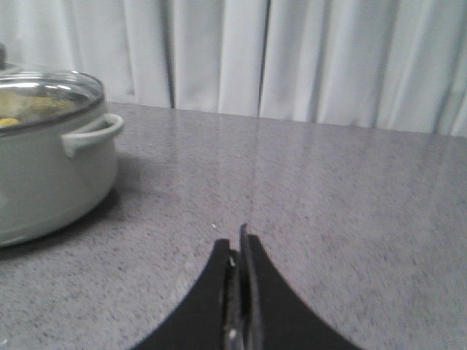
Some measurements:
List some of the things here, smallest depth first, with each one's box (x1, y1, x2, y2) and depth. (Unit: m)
1. gray cooking pot: [0, 62, 123, 246], 0.357 m
2. glass pot lid: [0, 44, 104, 134], 0.494 m
3. white curtain: [0, 0, 467, 136], 0.678 m

